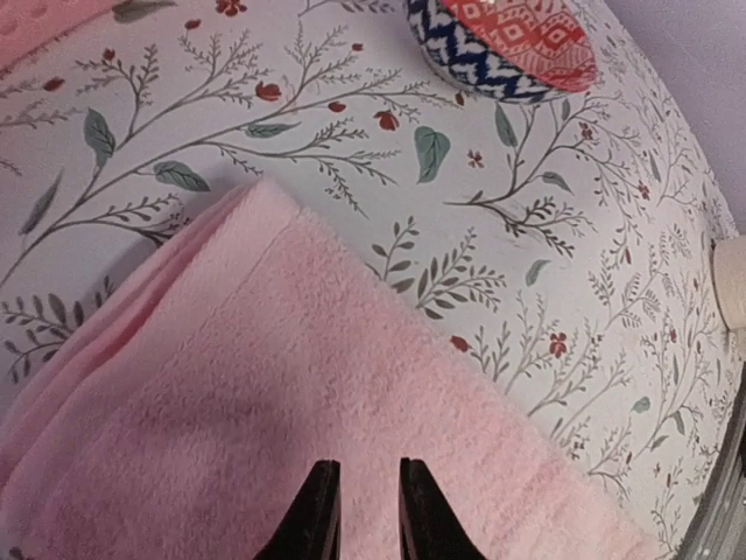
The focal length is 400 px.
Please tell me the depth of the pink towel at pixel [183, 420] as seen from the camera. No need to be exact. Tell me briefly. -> It's 104 mm away.
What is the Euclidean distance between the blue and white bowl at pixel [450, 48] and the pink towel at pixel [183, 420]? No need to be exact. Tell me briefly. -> Somewhere around 172 mm.
